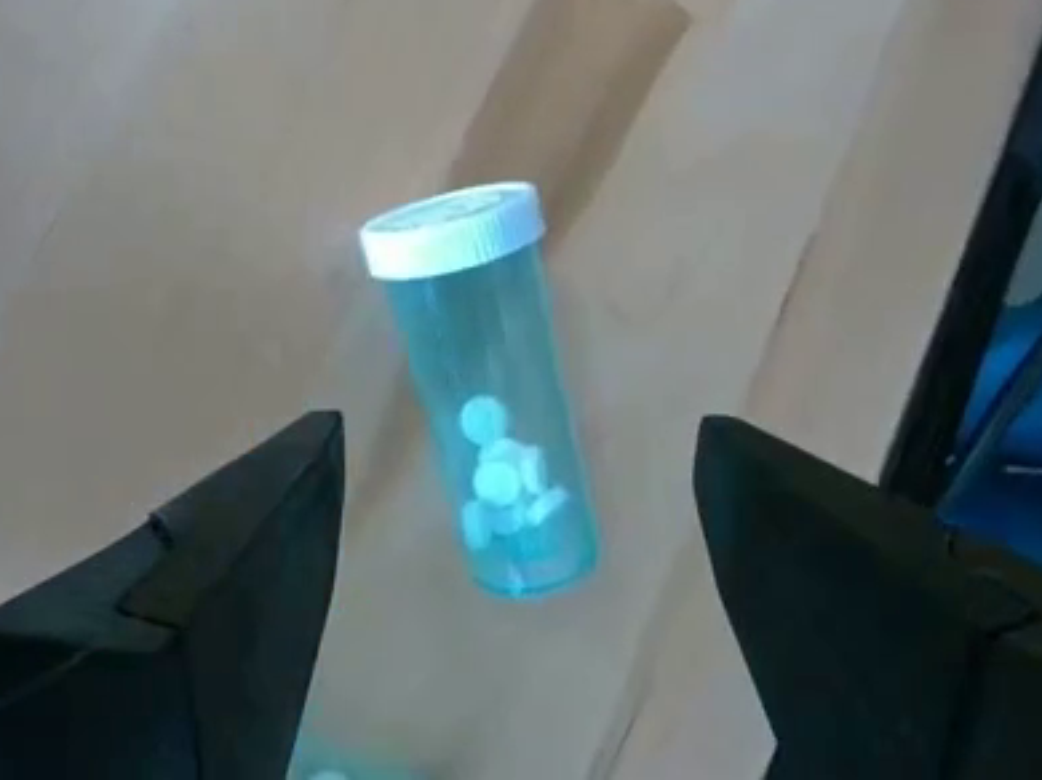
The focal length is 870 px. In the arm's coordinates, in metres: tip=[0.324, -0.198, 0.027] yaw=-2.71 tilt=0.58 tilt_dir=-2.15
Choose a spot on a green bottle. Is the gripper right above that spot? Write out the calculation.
Green bottle: pixel (492, 404)
Going straight down, the gripper lands at: (376, 400)
Gap right in the image: about 0.014 m
Gap up in the image: about 0.001 m
Image right, in the arm's axes = (cos(yaw), sin(yaw)) = (cos(-2.71), sin(-2.71)) = (-0.908, -0.418)
Image up, in the arm's axes = (-sin(yaw), cos(yaw)) = (0.418, -0.908)
Move = gap right * image right + gap up * image up = 0.014 * (-0.908, -0.418) + 0.001 * (0.418, -0.908) = (-0.012, -0.007) m
Goal = tip + move = (0.324, -0.198) + (-0.012, -0.007) = (0.312, -0.205) m
Distance to move = sqrt((-0.012)^2 + (-0.007)^2) = 0.014 m
Lined up (within 0.02 m)? 0.014 < 0.02, so yes
